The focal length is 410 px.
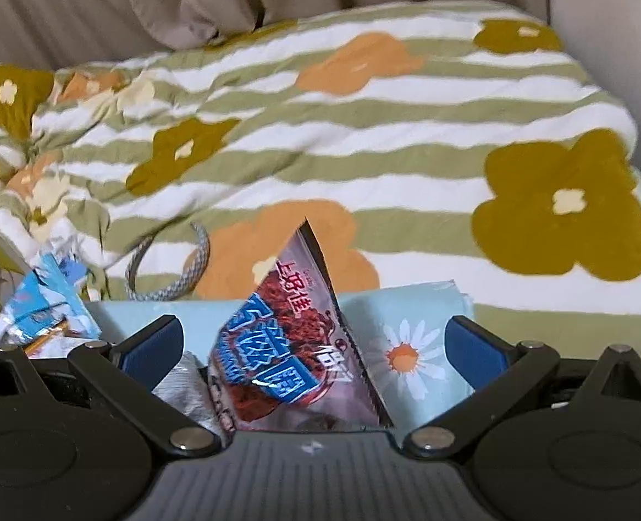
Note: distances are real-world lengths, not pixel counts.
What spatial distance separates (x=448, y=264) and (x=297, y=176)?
28.8cm

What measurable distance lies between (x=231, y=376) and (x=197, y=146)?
0.656 metres

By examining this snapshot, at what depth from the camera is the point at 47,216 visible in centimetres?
75.8

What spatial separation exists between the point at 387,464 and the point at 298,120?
70.5 cm

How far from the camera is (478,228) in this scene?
1.630 feet

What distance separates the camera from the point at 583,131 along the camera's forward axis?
0.499m

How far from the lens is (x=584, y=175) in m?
0.472

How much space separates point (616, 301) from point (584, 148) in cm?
23.6

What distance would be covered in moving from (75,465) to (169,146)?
837 mm

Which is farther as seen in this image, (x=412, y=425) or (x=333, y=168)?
(x=333, y=168)

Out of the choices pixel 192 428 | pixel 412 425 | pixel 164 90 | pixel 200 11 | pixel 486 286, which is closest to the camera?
pixel 192 428

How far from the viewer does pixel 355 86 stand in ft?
2.403

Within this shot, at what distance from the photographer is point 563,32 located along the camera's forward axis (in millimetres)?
881

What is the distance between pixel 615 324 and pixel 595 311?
3.1 centimetres

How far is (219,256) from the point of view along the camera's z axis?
1.893 ft

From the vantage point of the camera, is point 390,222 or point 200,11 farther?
point 200,11

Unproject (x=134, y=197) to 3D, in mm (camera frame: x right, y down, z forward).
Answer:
(-355, -116, 722)

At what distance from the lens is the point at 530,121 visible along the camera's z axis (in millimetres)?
573

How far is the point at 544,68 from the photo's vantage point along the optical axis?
63.7 cm

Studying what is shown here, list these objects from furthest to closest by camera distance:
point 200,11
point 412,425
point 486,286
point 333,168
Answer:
point 200,11, point 333,168, point 486,286, point 412,425

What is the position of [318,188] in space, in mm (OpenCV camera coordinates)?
(-3, -110, 620)

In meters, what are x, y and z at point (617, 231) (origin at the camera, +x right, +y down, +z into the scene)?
(0.374, -0.028, 0.416)

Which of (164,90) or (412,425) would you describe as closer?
(412,425)
